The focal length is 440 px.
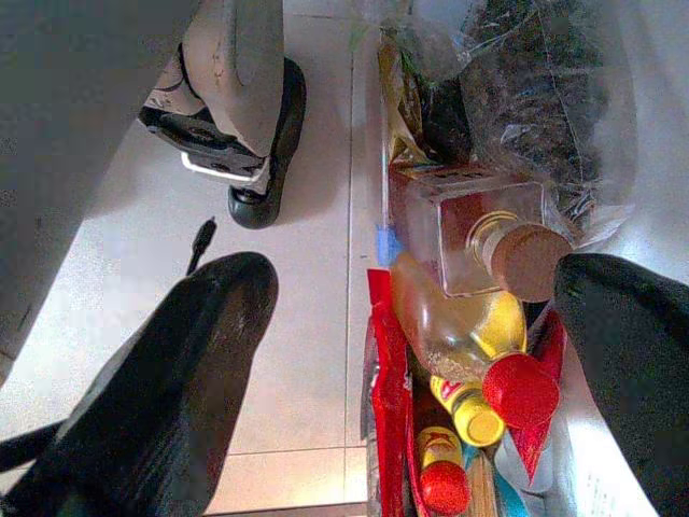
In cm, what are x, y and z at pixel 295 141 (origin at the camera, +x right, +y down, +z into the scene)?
(-6.2, -14.0, 54.5)

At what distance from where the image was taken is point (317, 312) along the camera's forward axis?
650 millimetres

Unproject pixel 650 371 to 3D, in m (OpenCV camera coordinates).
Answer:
(0.049, 0.019, 0.070)

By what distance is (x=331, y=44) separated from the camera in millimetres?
566

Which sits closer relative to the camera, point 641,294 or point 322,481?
point 641,294

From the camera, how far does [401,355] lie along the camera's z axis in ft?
0.995

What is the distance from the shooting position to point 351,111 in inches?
23.20

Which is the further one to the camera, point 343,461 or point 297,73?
point 343,461

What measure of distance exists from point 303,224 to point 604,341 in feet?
1.793

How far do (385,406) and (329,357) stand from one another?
38.1 centimetres

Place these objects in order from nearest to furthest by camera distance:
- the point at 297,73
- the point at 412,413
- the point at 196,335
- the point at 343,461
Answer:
the point at 196,335 < the point at 412,413 < the point at 297,73 < the point at 343,461

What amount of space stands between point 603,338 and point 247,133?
0.715 ft

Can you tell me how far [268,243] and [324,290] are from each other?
10.7cm

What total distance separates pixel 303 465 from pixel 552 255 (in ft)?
2.180

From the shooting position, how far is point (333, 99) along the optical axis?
583 millimetres

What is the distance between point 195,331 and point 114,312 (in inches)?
25.47

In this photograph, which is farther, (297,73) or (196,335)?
(297,73)

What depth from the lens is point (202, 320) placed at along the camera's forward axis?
6.6 cm

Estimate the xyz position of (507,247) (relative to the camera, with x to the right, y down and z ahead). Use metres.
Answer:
(0.058, -0.002, 0.157)

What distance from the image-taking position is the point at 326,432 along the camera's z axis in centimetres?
70.7

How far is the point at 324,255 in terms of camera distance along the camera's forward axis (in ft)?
2.066

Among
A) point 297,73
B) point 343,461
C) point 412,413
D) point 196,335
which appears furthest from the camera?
point 343,461

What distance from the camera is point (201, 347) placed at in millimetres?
64
